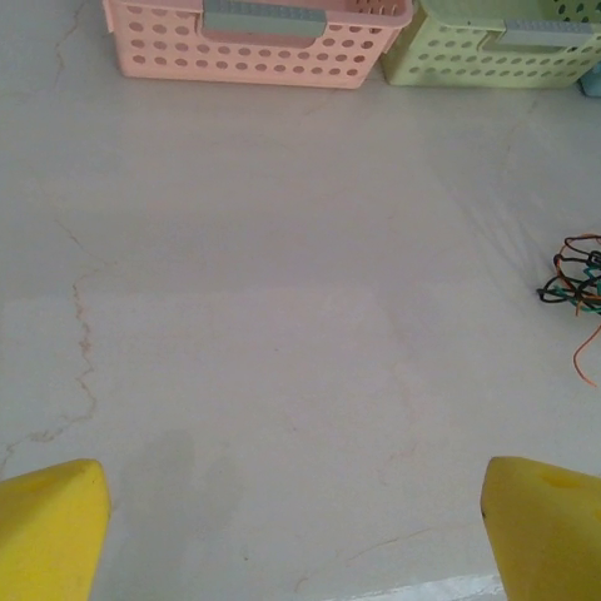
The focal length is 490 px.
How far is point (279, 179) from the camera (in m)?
0.373
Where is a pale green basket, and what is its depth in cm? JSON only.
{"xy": [457, 43], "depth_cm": 37.1}
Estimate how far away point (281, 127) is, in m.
0.386
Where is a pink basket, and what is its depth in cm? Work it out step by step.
Pixel: (165, 40)
Endpoints: (117, 44), (391, 44)
Span in the image = 391 − 117 = 274 px
True span ≈ 19.2 cm
Depth = focal length × true span ÷ span in the image = 490 × 19.2 ÷ 274 = 34.3 cm
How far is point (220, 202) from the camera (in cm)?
35.7
